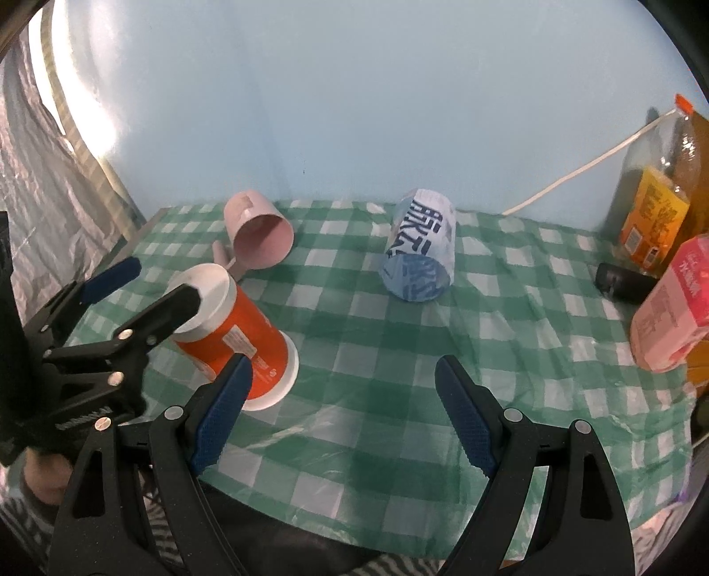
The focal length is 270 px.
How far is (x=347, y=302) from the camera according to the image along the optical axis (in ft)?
0.908

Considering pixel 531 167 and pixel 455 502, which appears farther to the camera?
pixel 531 167

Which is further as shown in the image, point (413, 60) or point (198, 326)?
point (413, 60)

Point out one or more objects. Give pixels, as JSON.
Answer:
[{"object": "white cable", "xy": [572, 175]}]

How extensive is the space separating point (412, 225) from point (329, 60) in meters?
0.229

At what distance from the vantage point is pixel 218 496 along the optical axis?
0.525ft

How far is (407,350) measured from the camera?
0.232 metres

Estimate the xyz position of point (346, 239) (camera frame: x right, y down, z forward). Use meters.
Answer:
(0.002, -0.061, 0.341)

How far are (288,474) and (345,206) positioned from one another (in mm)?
345

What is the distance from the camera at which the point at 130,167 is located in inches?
18.13

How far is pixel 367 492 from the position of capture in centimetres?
15.8

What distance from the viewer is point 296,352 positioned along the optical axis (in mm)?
244

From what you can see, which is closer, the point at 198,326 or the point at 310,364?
the point at 198,326

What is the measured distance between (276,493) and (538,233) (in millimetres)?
413

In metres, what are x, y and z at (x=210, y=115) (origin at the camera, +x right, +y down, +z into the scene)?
(-0.214, -0.274, 0.334)

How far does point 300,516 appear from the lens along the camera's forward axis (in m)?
0.149

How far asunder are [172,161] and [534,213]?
64.0 centimetres

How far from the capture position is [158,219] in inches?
19.53
